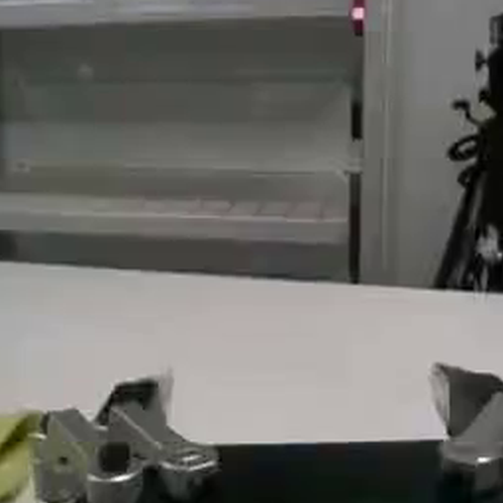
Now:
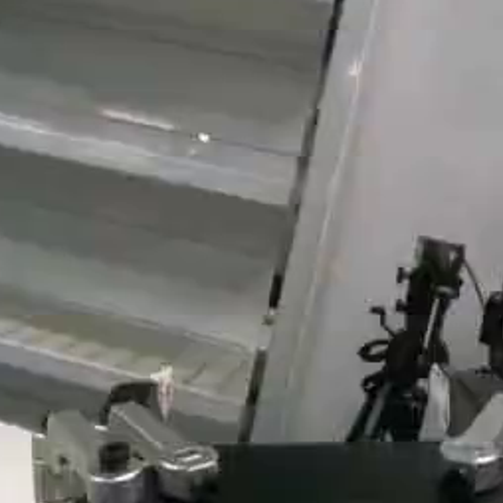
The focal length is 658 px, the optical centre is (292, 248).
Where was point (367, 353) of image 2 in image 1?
[456, 152]
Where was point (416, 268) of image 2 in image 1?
[495, 50]
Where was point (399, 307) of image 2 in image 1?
[482, 97]
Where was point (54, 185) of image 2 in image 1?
[109, 57]
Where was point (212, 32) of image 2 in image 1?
out of view
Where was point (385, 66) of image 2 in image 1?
out of view
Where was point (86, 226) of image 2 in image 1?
[151, 91]
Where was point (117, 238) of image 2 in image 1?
[184, 96]
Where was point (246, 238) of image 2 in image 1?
[310, 64]
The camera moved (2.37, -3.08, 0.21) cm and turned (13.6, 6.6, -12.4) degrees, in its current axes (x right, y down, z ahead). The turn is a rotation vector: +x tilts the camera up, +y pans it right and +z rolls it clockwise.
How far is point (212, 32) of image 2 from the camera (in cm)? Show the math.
In image 1: out of view, so can't triangulate
Depth ≈ 141.3 cm
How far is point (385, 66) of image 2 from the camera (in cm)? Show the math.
In image 1: out of view, so can't triangulate
Depth ≈ 155.9 cm
